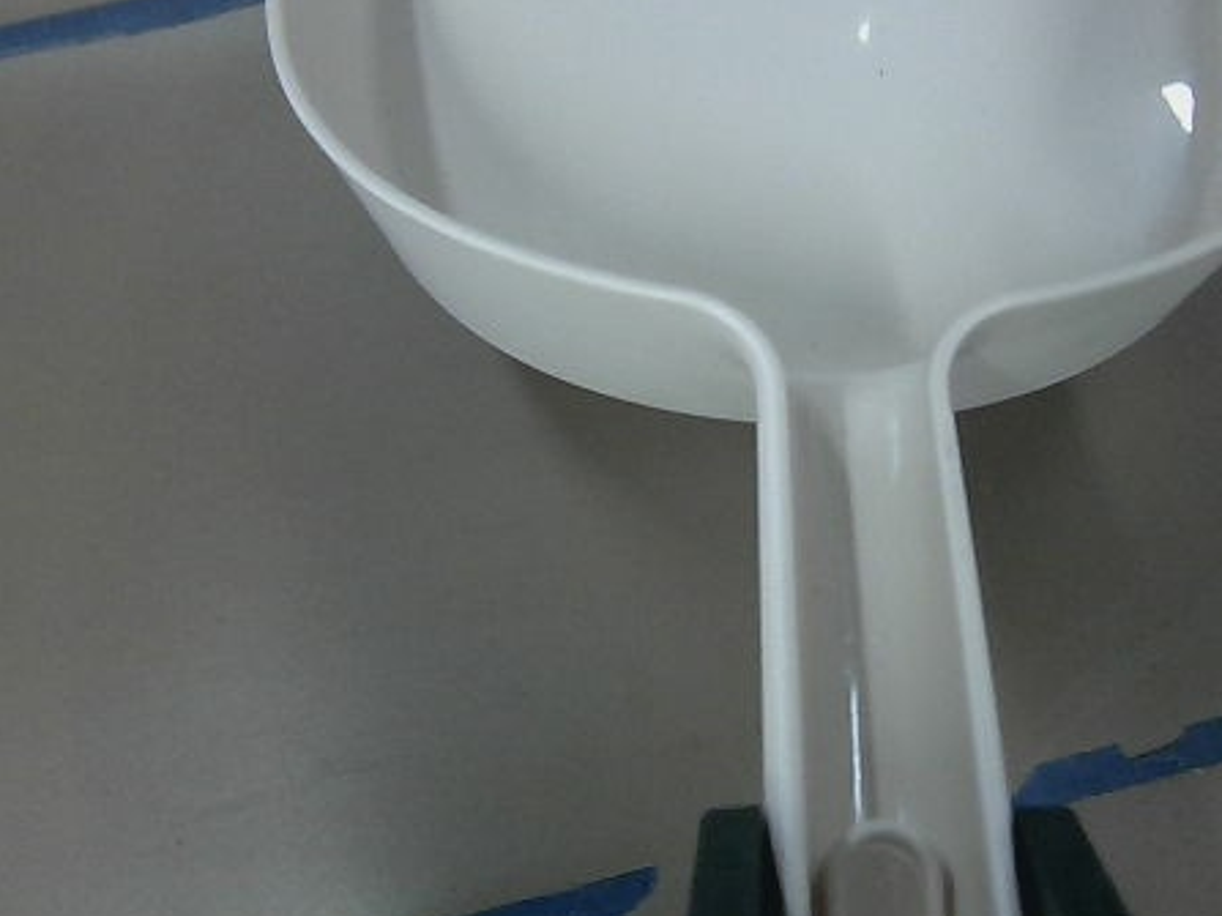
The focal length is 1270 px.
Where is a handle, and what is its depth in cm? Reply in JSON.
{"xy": [884, 750], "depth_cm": 17.5}
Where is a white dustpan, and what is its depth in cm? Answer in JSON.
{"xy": [835, 168], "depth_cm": 29.4}
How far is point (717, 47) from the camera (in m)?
0.296
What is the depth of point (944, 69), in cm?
29.6
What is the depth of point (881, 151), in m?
0.294
